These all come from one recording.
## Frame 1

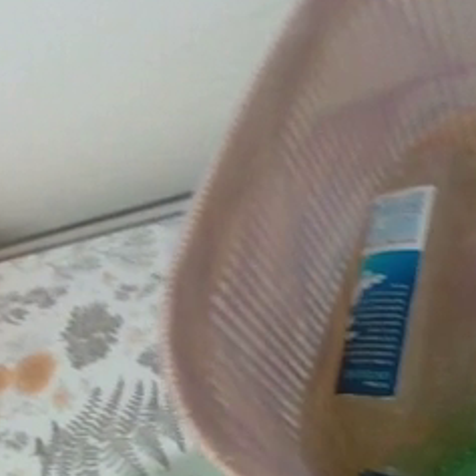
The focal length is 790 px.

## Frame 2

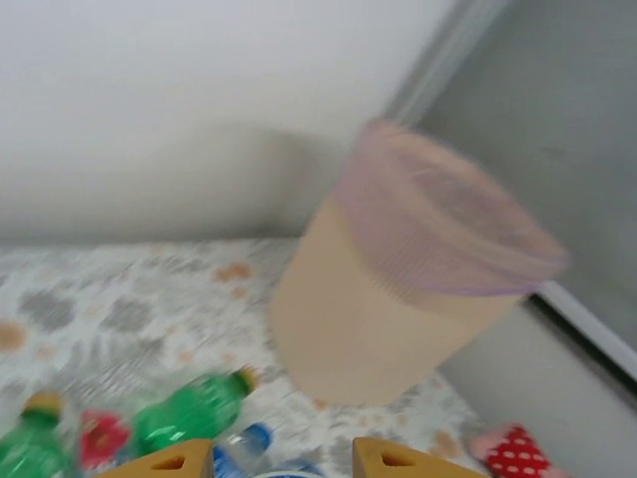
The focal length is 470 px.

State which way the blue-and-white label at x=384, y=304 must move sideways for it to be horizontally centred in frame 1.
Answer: left
